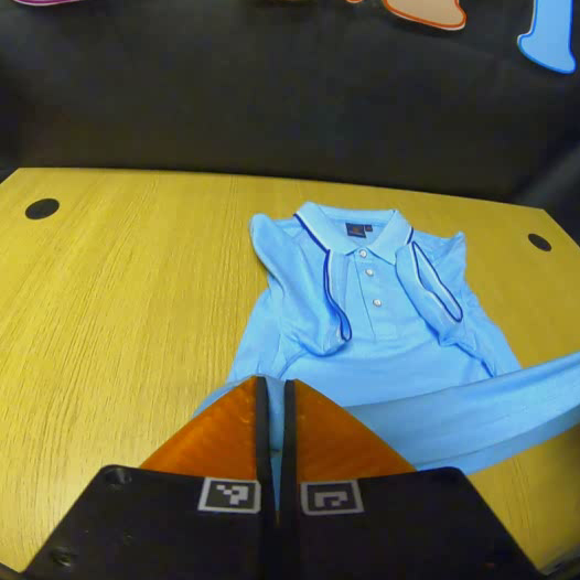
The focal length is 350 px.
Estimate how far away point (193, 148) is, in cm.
50.4
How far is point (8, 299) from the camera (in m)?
0.288
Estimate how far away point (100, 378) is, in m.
0.246
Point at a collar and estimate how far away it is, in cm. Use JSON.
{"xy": [319, 216], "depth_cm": 45.6}
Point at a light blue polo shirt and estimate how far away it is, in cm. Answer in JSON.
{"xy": [373, 329], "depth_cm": 32.2}
